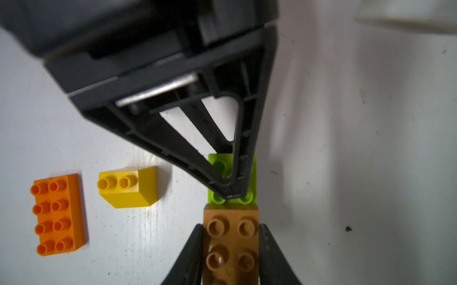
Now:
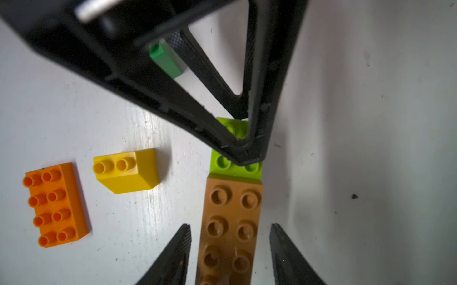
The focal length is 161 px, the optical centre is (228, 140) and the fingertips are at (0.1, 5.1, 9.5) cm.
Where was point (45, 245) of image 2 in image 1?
[42, 254]
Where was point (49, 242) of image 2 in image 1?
[47, 250]
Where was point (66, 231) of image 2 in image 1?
[64, 241]
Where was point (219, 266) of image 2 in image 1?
out of view
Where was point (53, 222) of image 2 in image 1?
[53, 231]
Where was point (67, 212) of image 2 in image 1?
[67, 222]
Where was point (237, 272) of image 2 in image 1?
out of view
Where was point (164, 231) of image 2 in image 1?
[158, 248]
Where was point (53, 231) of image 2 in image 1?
[52, 240]
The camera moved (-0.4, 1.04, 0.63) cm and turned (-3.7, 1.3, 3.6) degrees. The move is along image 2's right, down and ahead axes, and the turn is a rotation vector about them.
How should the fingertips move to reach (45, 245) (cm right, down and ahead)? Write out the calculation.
In image 1: (42, 254)
Lens distortion: small
Corrected for the turn = (42, 254) rotated by (3.7, -1.3, -3.6) degrees = (49, 253)
Disparity in y = 253 - 245 = 8 px, too small to triangulate
Depth: about 13.4 cm
Right of the camera: about -15.4 cm
Down from the camera: about 8.2 cm
From the fingertips = (right, down, depth) - fingertips = (-15.4, 8.2, 13.4) - (0.1, 5.1, 9.5) = (-15.5, 3.1, 3.9) cm
Would the fingertips close on that exact spot? no
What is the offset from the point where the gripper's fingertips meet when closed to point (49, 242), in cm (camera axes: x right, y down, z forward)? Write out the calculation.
In image 1: (47, 250)
Lens distortion: small
Corrected for the turn = (47, 250) rotated by (3.7, -1.3, -3.6) degrees = (54, 249)
Disparity in y = 249 - 242 = 7 px, too small to triangulate
Depth: about 13.4 cm
Right of the camera: about -15.0 cm
Down from the camera: about 7.9 cm
From the fingertips = (right, down, depth) - fingertips = (-15.0, 7.9, 13.4) - (0.1, 5.1, 9.5) = (-15.1, 2.8, 3.9) cm
Would the fingertips close on that exact spot? no
